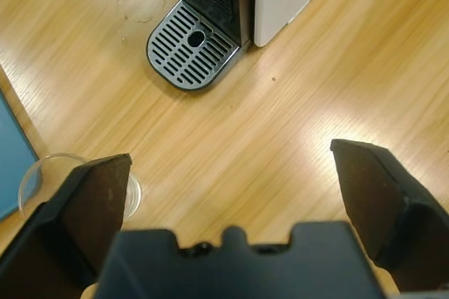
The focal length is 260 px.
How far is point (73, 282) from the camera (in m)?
0.082
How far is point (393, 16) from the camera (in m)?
0.283
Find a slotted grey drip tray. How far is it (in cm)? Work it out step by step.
Pixel: (189, 50)
Edge pixels: (159, 25), (216, 74)
Span in pixels = sqrt((216 - 159)^2 + (74 - 25)^2) = 75 px
Physical span ≈ 8.2 cm
Depth = focal length * physical span / span in pixels = 260 * 8.2 / 75 = 28.4 cm
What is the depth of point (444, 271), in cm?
6.6
